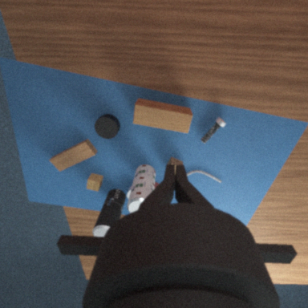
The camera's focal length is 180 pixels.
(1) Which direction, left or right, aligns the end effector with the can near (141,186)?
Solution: Left
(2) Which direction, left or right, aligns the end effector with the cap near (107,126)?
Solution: Left
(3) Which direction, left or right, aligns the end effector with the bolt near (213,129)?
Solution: Right
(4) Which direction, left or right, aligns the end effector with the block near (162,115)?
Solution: Left
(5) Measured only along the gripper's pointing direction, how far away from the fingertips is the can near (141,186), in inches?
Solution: 7.0 in
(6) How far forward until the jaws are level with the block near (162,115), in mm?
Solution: 225 mm
